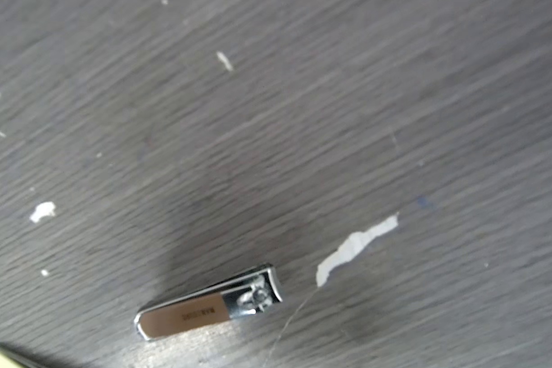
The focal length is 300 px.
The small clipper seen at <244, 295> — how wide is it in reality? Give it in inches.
0.5 in
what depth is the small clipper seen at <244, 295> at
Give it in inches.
4.1 in
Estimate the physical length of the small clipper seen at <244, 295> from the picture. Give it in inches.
2.3 in
